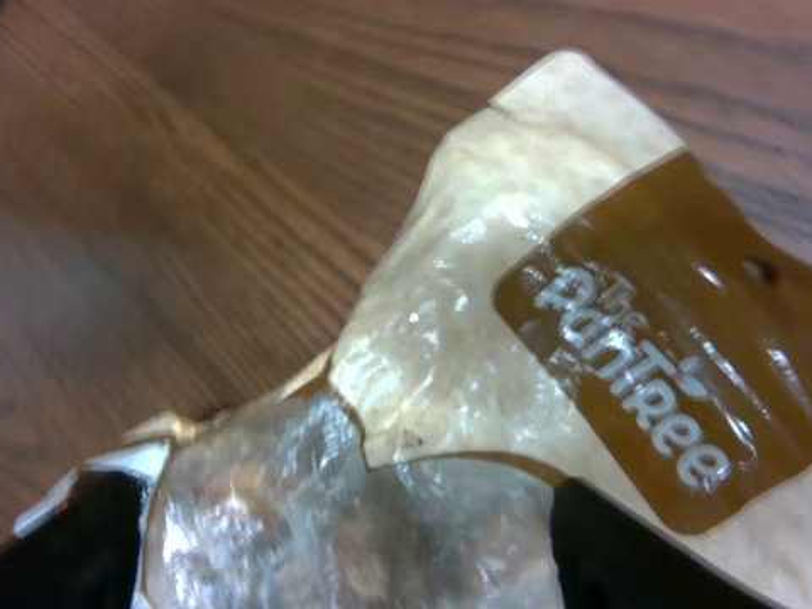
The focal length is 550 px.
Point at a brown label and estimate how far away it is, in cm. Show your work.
Position in the image: (724, 364)
Edge pixels: (602, 200), (809, 464)
Size in pixels = sqrt((809 - 602)**2 + (464 - 200)**2) = 335 px
Actual size ~ 6.9 cm
Distance from the camera = focal length * actual size / size in pixels = 550 * 6.9 / 335 = 11.3 cm
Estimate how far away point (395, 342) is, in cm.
14.2
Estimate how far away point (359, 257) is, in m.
0.184
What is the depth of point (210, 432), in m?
0.165
